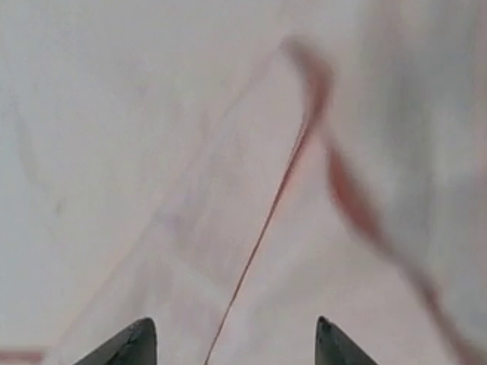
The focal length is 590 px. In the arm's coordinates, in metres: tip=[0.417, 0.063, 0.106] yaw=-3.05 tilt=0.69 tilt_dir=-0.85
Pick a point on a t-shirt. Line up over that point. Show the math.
T-shirt: pixel (138, 132)
Going straight down, the gripper lands at: (347, 240)
Error right in the image: about -0.094 m
Error up in the image: about 0.037 m
Image right, in the arm's axes = (cos(yaw), sin(yaw)) = (cos(-3.05), sin(-3.05)) = (-0.996, -0.091)
Image up, in the arm's axes = (-sin(yaw), cos(yaw)) = (0.091, -0.996)
Move = error right * image right + error up * image up = -0.094 * (-0.996, -0.091) + 0.037 * (0.091, -0.996) = (0.097, -0.028) m
Target = tip + move = (0.417, 0.063) + (0.097, -0.028) = (0.514, 0.035) m
Distance to move = sqrt(0.097^2 + (-0.028)^2) = 0.101 m
Lined up before the move (within 0.02 m)? 0.101 >= 0.02, so no
